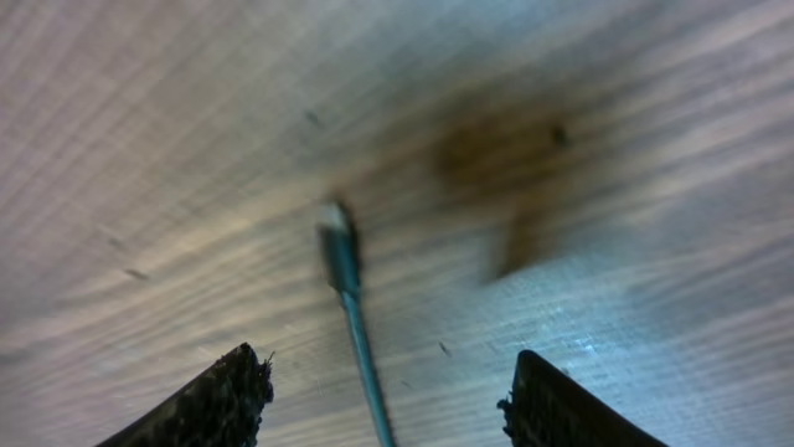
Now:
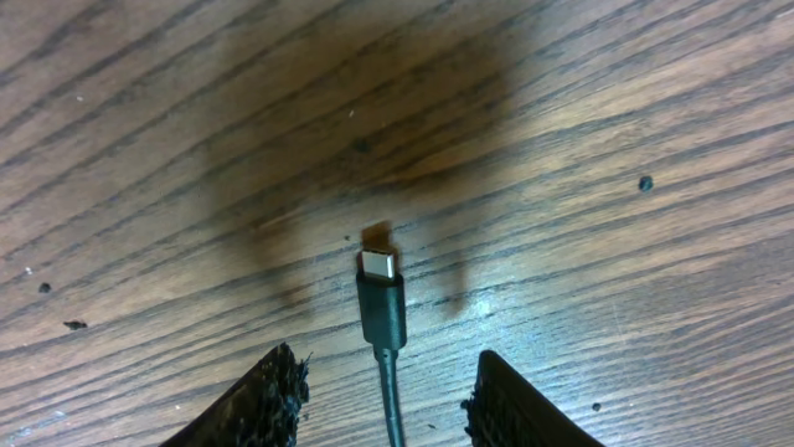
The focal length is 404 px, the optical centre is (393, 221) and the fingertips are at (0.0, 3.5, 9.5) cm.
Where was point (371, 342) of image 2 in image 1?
[333, 286]
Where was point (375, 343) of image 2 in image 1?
[335, 287]
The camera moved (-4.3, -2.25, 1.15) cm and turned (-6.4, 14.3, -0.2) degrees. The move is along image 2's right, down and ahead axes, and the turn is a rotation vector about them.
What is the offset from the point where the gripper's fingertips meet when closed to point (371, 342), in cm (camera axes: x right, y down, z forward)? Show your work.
Match in image 1: (333, 286)
Lens distortion: small
Corrected for the turn = (333, 286) rotated by (6.4, -14.3, 0.2) degrees = (225, 243)
Shift in x = 225 - 371 = -146 px
Pixels from centre = 225 - 393 = -168 px
Depth = (focal length * move right - pixels from centre * move ahead) / shift = (404 * (-4.3) - (-168) * 1.15) / (-146) = (-1737.2 - (-193.2)) / (-146) = -1544 / (-146) = 10.6 cm
Right of the camera = (x - centre x) * depth / focal length = (371 - 393) * 10.6 / 404 = -0.6 cm
Down from the camera = (y - centre y) * depth / focal length = (342 - 221) * 10.6 / 404 = 3.2 cm
Offset = (right, down, depth) - fingertips = (-0.6, 3.2, 10.6) - (0.0, 3.5, 9.5) = (-0.6, -0.3, 1.1) cm
Between the fingers? maybe
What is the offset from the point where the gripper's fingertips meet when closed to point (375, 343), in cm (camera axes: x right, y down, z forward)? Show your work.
Match in image 1: (335, 287)
Lens distortion: small
Corrected for the turn = (335, 287) rotated by (6.4, -14.3, 0.2) degrees = (227, 244)
Shift in x = 227 - 375 = -148 px
Pixels from centre = 227 - 393 = -166 px
Depth = (focal length * move right - pixels from centre * move ahead) / shift = (404 * (-4.3) - (-166) * 1.15) / (-148) = (-1737.2 - (-190.9)) / (-148) = -1546.3 / (-148) = 10.4 cm
Right of the camera = (x - centre x) * depth / focal length = (375 - 393) * 10.4 / 404 = -0.5 cm
Down from the camera = (y - centre y) * depth / focal length = (343 - 221) * 10.4 / 404 = 3.1 cm
Offset = (right, down, depth) - fingertips = (-0.5, 3.1, 10.4) - (0.0, 3.5, 9.5) = (-0.5, -0.4, 0.9) cm
Between the fingers? maybe
